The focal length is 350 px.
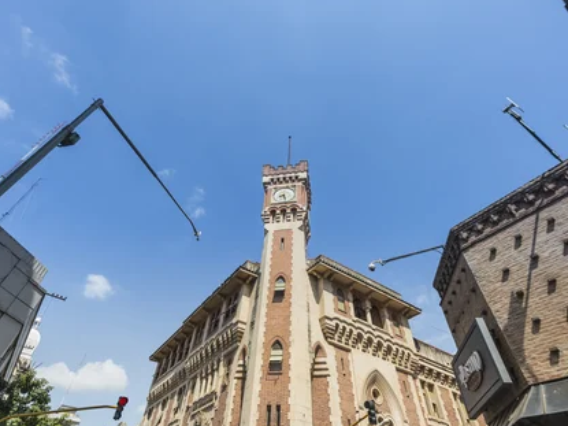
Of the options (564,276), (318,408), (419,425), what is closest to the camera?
(564,276)

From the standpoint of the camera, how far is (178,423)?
1059 inches

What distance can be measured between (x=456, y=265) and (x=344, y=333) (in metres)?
9.69

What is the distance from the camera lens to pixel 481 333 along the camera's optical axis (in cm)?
1421

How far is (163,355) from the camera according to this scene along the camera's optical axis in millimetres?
40243

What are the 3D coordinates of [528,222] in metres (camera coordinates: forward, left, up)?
(15.56, -10.63, -0.44)

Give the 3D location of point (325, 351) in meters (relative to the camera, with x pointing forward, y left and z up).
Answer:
(23.20, -2.71, -9.19)

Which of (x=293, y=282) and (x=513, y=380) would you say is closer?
(x=513, y=380)

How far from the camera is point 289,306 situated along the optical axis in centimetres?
2436

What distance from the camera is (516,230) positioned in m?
15.9

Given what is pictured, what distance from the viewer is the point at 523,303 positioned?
14134mm

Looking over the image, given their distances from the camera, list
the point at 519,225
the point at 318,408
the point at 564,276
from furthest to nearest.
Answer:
1. the point at 318,408
2. the point at 519,225
3. the point at 564,276

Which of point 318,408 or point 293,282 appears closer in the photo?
point 318,408

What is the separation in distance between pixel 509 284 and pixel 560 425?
5.15 metres

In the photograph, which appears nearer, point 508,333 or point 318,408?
point 508,333

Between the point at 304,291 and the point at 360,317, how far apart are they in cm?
597

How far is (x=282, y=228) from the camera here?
30521mm

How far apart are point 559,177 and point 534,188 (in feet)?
3.12

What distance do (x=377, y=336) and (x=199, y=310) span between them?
53.0 ft

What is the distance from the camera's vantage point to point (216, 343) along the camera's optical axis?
27.0 metres

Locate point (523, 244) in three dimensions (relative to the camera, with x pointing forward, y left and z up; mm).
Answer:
(15288, -10232, -1372)

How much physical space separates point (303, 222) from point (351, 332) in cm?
998

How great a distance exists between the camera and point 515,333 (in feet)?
45.6
